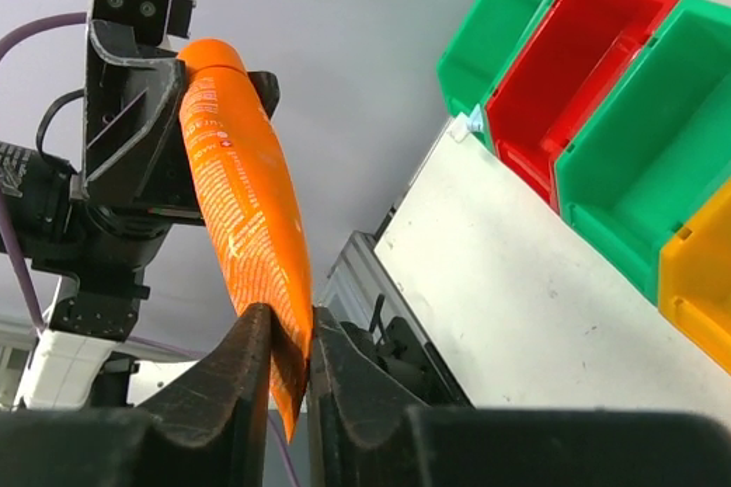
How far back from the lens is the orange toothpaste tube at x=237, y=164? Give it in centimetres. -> The orange toothpaste tube at x=237, y=164 is at a depth of 16.5 centimetres.
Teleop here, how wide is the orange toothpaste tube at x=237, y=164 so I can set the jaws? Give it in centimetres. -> To fit around the orange toothpaste tube at x=237, y=164, the fingers should spread 2.6 centimetres.
